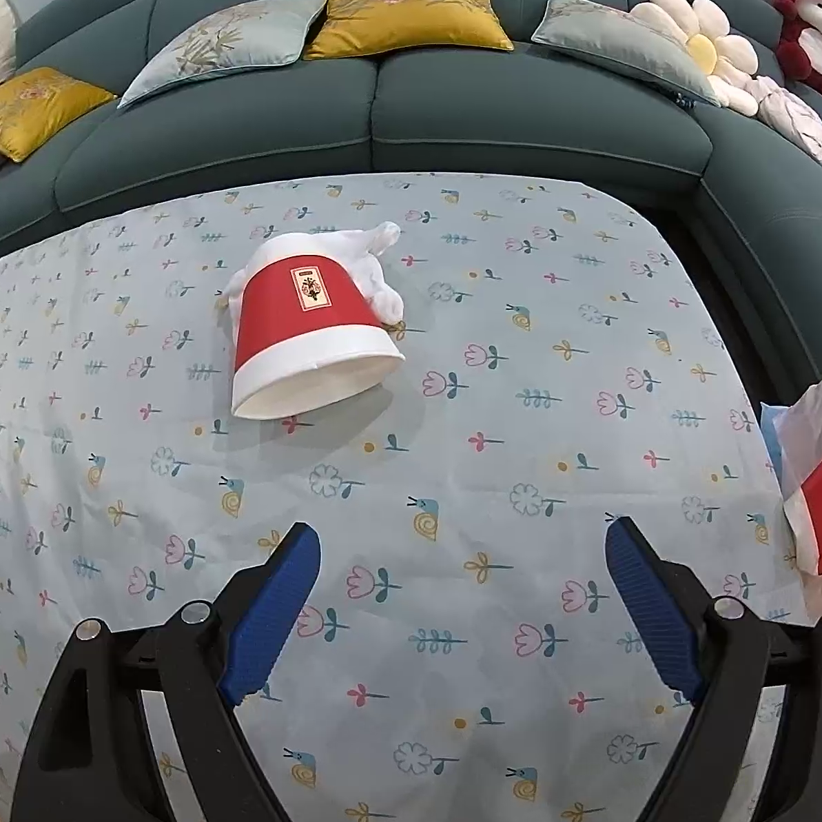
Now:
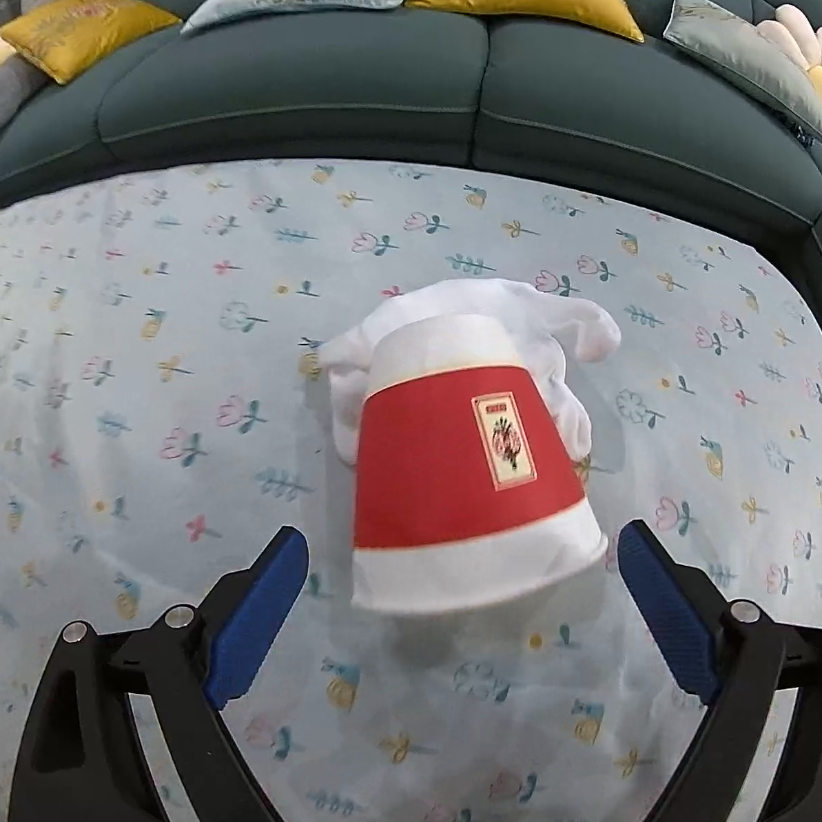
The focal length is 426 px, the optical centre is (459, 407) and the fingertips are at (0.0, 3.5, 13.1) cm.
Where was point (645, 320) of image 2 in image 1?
[459, 240]
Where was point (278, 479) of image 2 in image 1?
[199, 369]
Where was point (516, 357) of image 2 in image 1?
[325, 253]
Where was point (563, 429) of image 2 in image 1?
[378, 305]
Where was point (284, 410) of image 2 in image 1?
[204, 331]
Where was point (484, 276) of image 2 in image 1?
[329, 233]
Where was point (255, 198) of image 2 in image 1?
[186, 219]
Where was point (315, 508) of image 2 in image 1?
[221, 381]
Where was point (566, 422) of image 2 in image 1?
[381, 301]
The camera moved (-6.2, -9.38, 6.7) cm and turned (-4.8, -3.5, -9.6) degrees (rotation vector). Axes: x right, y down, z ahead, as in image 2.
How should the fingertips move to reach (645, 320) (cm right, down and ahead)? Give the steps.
Same point in image 1: (459, 240)
Lens distortion: too large to triangulate
Estimated depth ≈ 21.2 cm
Right of the camera ≈ 10.1 cm
Down from the camera ≈ -4.7 cm
From the fingertips = (right, down, depth) - fingertips = (10.1, -4.7, 21.2) - (0.0, 3.5, 13.1) = (10.1, -8.2, 8.1) cm
Would closing now pinch that exact spot? no
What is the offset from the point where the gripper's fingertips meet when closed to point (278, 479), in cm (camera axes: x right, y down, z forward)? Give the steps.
Same point in image 1: (199, 369)
Lens distortion: too large to triangulate
Estimated depth ≈ 15.7 cm
Right of the camera ≈ -7.2 cm
Down from the camera ≈ 2.9 cm
From the fingertips = (right, down, depth) - fingertips = (-7.2, 2.9, 15.7) - (0.0, 3.5, 13.1) = (-7.2, -0.6, 2.6) cm
Would closing now pinch that exact spot? no
